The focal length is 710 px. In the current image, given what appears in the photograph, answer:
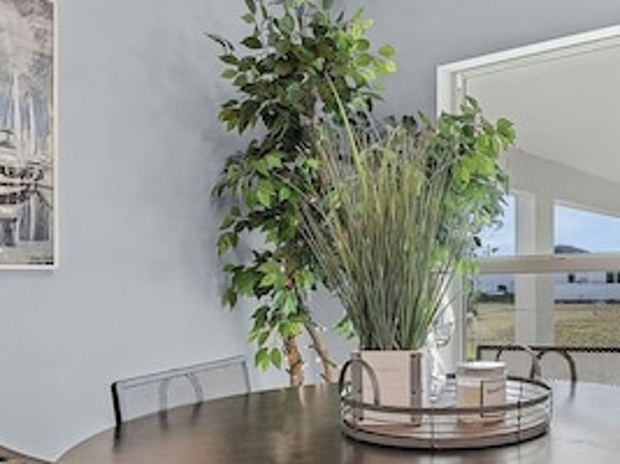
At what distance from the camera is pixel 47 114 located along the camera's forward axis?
2399mm

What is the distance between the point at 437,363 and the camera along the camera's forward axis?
136 centimetres

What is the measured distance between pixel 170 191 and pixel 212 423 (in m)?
1.39

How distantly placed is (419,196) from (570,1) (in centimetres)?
160

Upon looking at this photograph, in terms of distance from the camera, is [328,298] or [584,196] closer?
[584,196]

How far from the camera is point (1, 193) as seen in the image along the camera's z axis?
7.46 ft

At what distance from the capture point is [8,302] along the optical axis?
228 cm

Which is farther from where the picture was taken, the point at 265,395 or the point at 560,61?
the point at 560,61

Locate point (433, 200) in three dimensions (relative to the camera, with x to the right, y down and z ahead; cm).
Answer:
(22, -6, 128)

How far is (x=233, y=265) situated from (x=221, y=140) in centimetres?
49

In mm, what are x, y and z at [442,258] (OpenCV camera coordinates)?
(256, 51, 1350)

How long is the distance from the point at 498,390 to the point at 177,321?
64.3 inches

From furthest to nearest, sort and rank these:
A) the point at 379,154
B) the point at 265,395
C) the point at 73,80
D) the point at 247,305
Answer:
the point at 247,305 → the point at 73,80 → the point at 265,395 → the point at 379,154

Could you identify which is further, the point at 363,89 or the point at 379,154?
the point at 363,89

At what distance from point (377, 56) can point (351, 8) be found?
0.50 m

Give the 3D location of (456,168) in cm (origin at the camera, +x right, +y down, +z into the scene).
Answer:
(43, -18, 205)

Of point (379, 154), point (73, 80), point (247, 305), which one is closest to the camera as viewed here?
point (379, 154)

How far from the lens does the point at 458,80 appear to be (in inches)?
116

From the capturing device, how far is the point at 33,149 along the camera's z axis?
2.36m

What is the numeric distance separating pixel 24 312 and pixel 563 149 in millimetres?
1936

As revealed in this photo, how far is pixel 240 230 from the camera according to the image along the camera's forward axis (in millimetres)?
2687

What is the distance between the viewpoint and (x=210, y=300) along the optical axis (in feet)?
9.26

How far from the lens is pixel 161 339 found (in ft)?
8.67
